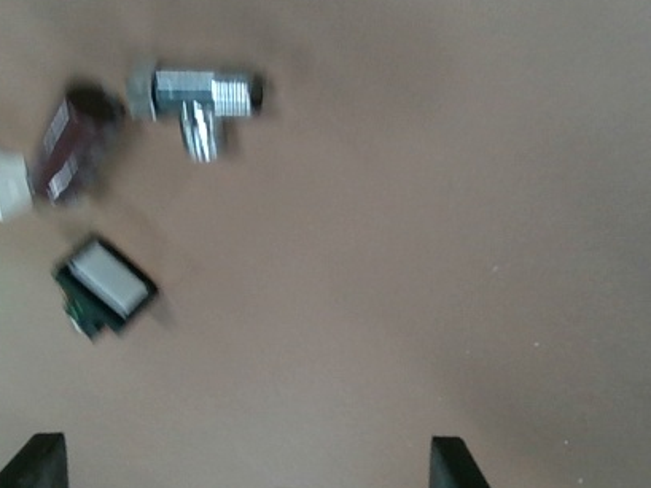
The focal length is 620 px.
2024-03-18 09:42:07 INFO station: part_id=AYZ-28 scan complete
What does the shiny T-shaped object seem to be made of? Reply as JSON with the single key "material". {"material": "metal"}
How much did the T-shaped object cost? The photo can't show what it cost, so I can't tell.
For my depth test, please say which of point 300,345 and the metal fitting seen at 194,102 is the farther object. Point 300,345 lies farther out.
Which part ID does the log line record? The log line records the part ID AYZ-28.
Judge whether the black switch seen at 109,286 lies more than 60 centimetres away from the camera. Return a boolean. false
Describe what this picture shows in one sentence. A shiny T-shaped metal fitting, a dark reddish-brown bottle-like item with a white end, and a dark piece with a pale rectangular face lie on a plain brownish surface, with two dark gripper tips at the bottom edge.
What's the camera depth reading for point 414,189 (cm)? Roughly is fine. Maybe 27 centimetres.
